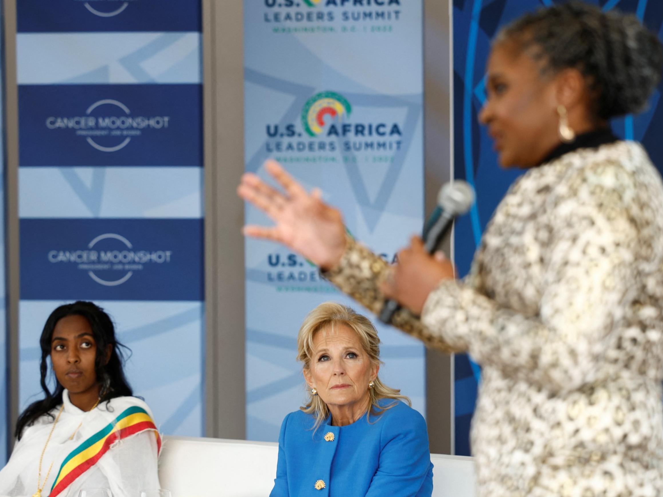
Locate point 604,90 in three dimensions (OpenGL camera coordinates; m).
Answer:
(0.38, 0.22, -2.13)

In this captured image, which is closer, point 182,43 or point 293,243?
point 293,243

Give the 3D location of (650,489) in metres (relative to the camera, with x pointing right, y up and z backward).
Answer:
(0.42, -0.32, -2.04)

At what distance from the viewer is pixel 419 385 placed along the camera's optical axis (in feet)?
28.0

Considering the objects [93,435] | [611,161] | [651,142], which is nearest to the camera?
[611,161]

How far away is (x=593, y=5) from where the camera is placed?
2.23 m

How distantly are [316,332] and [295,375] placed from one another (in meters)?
3.29

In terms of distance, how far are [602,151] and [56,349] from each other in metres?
4.10

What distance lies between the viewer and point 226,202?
29.0 ft

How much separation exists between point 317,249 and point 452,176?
6238 millimetres

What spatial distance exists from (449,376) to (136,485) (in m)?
3.24

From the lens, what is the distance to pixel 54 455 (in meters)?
5.68

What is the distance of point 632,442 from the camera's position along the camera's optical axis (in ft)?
6.63

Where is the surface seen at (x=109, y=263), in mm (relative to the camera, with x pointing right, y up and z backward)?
(-1299, -89, -9019)

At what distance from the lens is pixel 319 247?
2285 mm

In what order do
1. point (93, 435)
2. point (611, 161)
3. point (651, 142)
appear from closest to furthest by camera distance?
point (611, 161) < point (93, 435) < point (651, 142)

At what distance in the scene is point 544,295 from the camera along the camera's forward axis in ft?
6.37

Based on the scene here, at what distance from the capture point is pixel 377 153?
865cm

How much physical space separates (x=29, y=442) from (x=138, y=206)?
326 centimetres

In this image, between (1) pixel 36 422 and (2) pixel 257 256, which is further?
(2) pixel 257 256

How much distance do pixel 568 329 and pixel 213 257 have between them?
23.2 feet

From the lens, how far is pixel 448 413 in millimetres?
8503

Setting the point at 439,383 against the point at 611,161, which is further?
the point at 439,383
